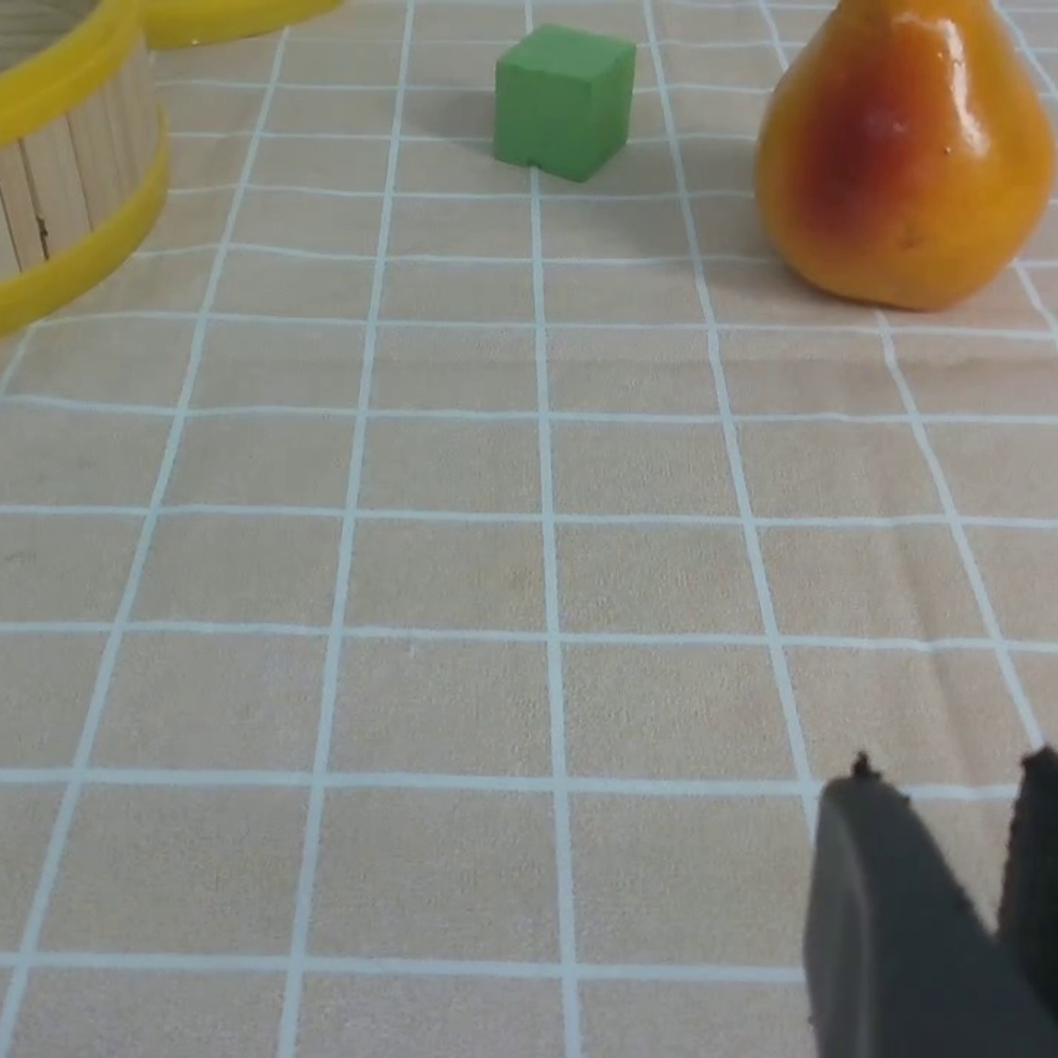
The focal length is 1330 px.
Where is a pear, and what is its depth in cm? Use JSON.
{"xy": [902, 147], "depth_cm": 34.8}
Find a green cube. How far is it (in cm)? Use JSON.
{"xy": [565, 100], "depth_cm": 42.8}
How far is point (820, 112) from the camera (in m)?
0.357
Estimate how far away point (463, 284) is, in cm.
40.3
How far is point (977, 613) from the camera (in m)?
0.302
